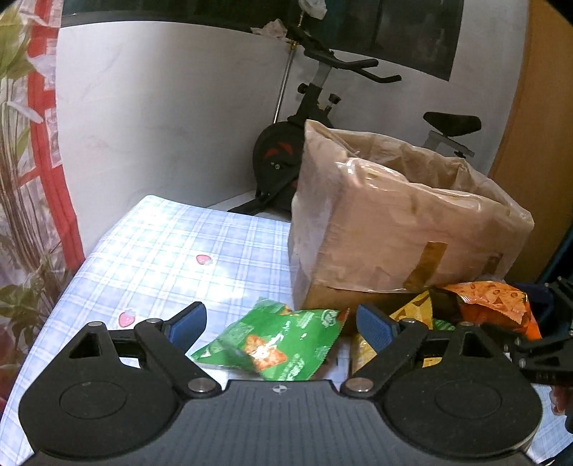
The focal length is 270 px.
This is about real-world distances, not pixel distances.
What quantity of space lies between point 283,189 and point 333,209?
1.180m

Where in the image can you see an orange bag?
(494,301)

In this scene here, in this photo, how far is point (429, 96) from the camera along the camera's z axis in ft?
3.273

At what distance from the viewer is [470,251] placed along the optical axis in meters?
0.255

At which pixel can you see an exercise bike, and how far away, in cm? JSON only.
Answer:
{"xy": [279, 149], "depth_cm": 130.0}

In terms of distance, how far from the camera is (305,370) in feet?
0.765

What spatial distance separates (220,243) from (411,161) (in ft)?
1.161

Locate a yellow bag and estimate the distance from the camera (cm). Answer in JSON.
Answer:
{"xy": [415, 308], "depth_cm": 25.2}

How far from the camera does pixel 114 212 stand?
3.248 feet

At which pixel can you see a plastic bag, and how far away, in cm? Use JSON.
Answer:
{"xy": [394, 229], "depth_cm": 23.8}

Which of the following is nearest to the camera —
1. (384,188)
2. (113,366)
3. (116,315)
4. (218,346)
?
(113,366)

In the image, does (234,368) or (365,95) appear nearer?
(234,368)

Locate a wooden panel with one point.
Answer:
(537,143)

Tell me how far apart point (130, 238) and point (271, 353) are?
0.345m

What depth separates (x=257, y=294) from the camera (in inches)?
15.04

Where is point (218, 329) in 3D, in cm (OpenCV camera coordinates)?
(-8.1, 10.5, 32.1)

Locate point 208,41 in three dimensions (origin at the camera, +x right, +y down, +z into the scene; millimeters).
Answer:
(-331, -908, 915)

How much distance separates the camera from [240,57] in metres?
1.095

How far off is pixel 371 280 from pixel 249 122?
132.8cm

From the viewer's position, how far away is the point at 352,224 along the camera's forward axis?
23.6 cm

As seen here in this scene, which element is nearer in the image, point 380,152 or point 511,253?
point 511,253

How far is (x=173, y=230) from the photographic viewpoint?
0.470 m

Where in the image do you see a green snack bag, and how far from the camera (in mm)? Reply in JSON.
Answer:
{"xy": [272, 348], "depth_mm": 237}
